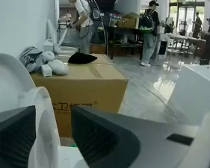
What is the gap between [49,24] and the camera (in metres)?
1.875

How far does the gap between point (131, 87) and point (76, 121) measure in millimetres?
2208

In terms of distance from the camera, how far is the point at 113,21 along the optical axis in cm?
347.9

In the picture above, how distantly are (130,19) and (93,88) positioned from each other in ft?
11.724

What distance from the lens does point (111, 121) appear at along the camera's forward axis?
0.264ft

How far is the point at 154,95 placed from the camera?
2.127 metres

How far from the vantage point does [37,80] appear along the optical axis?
703 mm

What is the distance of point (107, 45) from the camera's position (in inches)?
137.93

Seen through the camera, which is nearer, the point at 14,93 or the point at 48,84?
the point at 14,93

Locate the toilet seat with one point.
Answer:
[42,134]

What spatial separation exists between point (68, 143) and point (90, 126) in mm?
1160

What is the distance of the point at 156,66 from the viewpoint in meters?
3.469

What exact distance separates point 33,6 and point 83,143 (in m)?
1.402

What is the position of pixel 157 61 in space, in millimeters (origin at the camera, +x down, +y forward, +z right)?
(-638, 3888, 1760)

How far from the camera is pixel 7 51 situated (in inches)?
18.42

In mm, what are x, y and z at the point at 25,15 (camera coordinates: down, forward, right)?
(-575, 666, -644)
